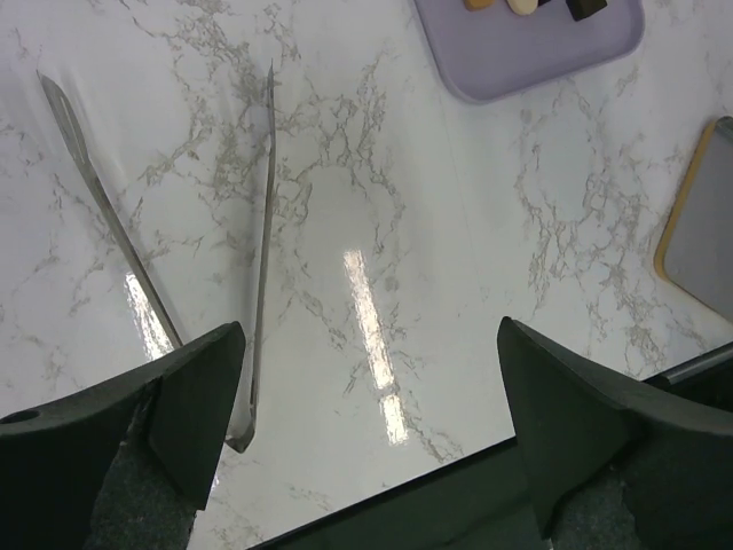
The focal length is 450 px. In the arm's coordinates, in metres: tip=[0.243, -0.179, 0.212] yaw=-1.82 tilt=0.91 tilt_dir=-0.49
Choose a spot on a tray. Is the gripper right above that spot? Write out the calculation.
Tray: pixel (493, 52)
Where the gripper would land: (291, 300)
Gap right in the picture ≈ 0.170 m
Gap up in the picture ≈ 0.209 m
Picture right, in the arm's axes = (cos(yaw), sin(yaw)) = (cos(-1.82), sin(-1.82)) = (-0.247, -0.969)
Picture up, in the arm's axes = (-sin(yaw), cos(yaw)) = (0.969, -0.247)
Move = gap right * picture right + gap up * picture up = 0.170 * (-0.247, -0.969) + 0.209 * (0.969, -0.247) = (0.161, -0.216) m
Target = tip + move = (0.243, -0.179) + (0.161, -0.216) = (0.404, -0.395) m
Length of the move = sqrt(0.161^2 + (-0.216)^2) = 0.269 m
Lined up (within 0.02 m)? 0.269 >= 0.02, so no
